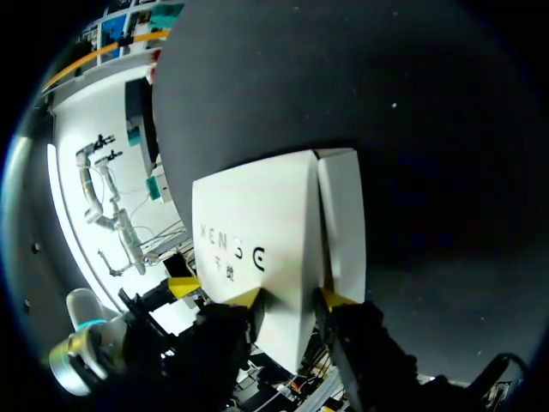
From the lens, the spot at (328, 331) is about 7.1 centimetres away.
The camera is separated from the spot at (187, 265) by 157.1 centimetres.
The estimated distance from the spot at (179, 308) to the spot at (187, 265) is 203.7 centimetres.
In camera coordinates, the spot at (318, 168) has a depth of 8.5 centimetres.
Between the spot at (369, 110) and the spot at (318, 168), the distance is 4.9 centimetres.
